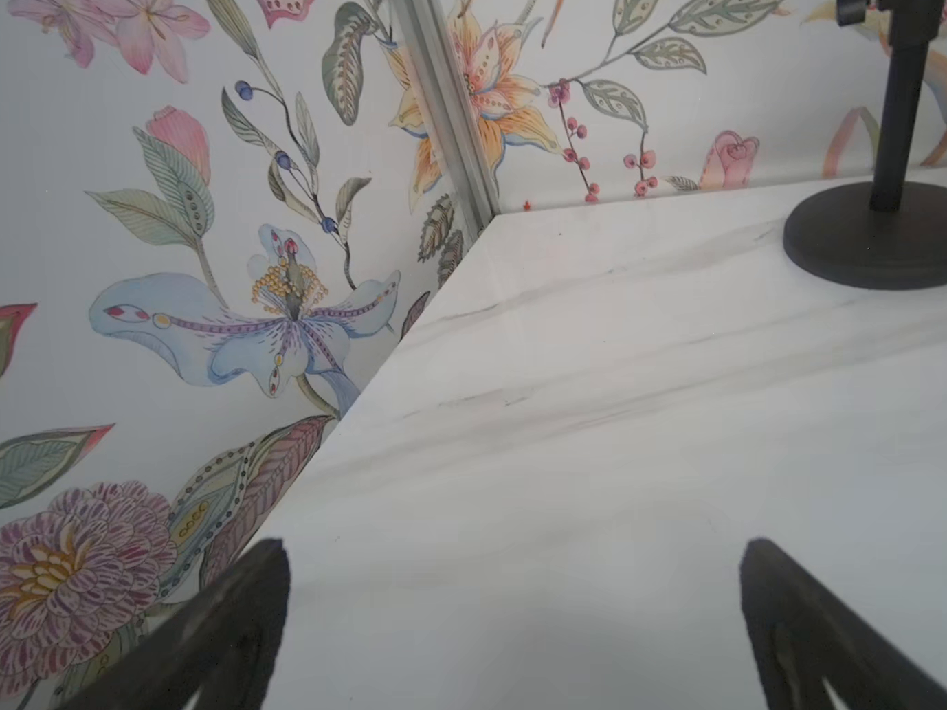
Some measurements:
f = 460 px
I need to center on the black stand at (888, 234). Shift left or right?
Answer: right
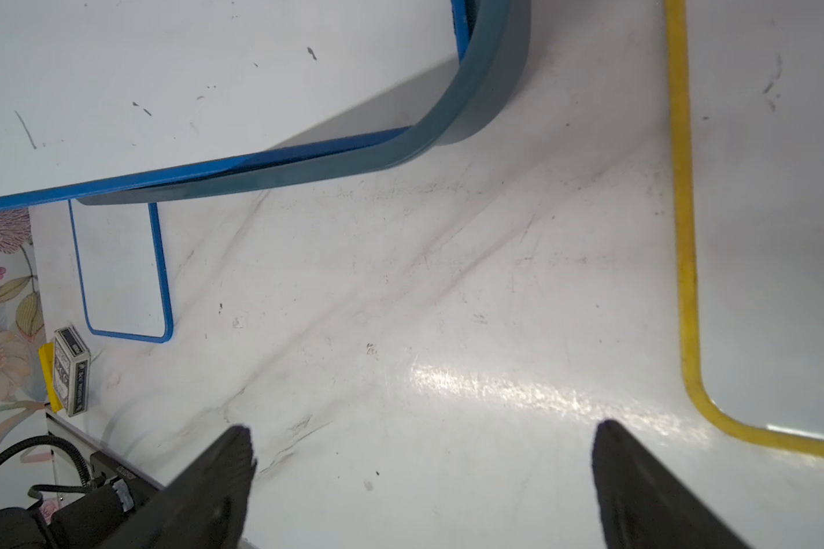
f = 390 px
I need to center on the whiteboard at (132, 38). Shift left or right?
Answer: left
